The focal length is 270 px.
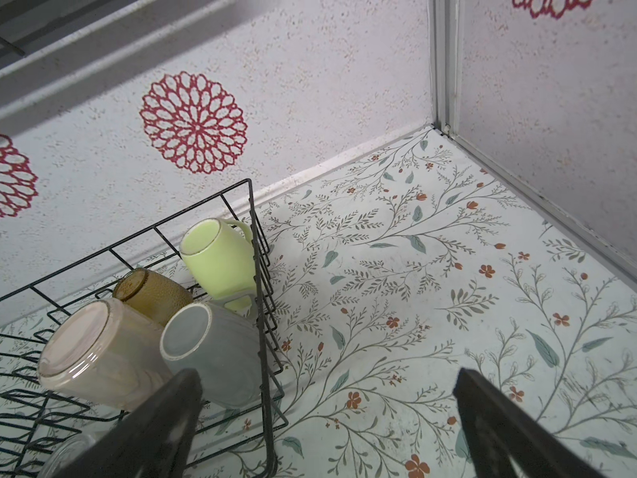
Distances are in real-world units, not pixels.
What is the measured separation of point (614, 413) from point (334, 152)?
0.52 meters

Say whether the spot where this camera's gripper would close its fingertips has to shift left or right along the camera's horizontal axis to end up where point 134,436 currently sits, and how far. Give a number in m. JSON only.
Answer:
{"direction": "left", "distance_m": 0.048}

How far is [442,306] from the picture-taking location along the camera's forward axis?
30.9 centimetres

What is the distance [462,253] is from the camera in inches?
13.35

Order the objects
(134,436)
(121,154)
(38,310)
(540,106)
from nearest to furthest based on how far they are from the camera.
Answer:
(134,436)
(540,106)
(121,154)
(38,310)

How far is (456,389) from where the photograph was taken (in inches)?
3.73

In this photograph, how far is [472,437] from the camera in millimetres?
84

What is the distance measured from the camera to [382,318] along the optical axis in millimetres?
326

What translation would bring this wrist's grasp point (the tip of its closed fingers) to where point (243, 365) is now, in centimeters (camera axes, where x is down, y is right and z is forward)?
(6.6, -7.5, 17.0)

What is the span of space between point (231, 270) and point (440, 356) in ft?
0.83

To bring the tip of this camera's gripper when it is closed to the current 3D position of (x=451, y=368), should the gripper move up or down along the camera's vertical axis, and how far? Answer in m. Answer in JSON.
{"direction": "down", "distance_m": 0.075}

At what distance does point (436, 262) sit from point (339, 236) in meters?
0.15

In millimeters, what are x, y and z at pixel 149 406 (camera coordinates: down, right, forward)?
(43, -46, 76)

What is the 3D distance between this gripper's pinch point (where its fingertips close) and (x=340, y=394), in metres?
0.23

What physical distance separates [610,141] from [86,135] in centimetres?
73.8

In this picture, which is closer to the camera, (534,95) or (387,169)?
(534,95)

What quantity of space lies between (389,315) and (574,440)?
178 millimetres

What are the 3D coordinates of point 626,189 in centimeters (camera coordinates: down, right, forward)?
(-5.3, 34.8, 28.3)

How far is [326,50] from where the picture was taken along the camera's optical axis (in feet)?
1.48

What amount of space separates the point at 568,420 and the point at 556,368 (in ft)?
0.13

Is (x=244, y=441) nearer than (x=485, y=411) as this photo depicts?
No

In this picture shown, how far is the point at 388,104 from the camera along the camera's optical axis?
532mm

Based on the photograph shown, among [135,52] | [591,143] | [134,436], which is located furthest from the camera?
[135,52]

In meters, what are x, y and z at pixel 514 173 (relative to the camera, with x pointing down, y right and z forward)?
(-0.105, 0.337, 0.441)

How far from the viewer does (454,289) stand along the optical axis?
1.034ft

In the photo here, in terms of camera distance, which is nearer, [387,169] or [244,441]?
[244,441]

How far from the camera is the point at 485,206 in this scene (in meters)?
0.37
